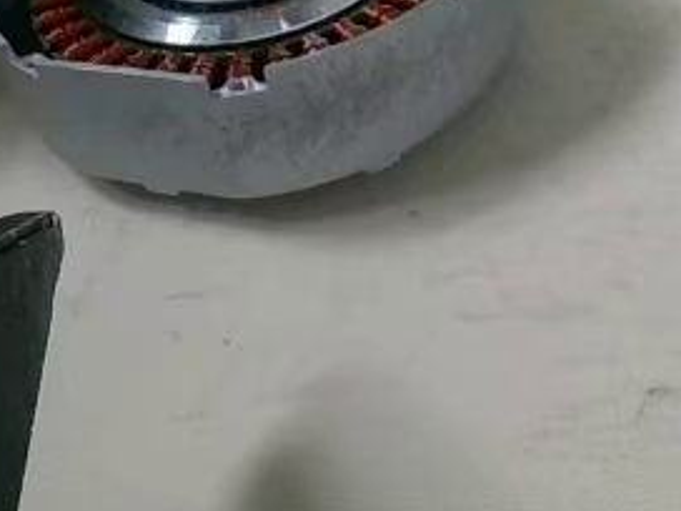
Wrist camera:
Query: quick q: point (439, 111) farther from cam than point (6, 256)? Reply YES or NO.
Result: YES
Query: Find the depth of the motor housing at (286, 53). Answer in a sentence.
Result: It's 0.138 m away.
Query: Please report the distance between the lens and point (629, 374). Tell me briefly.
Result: Looks like 0.126 m.
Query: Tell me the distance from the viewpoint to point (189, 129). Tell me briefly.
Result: Depth: 0.139 m.
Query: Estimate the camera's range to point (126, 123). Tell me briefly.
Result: Maybe 0.141 m.
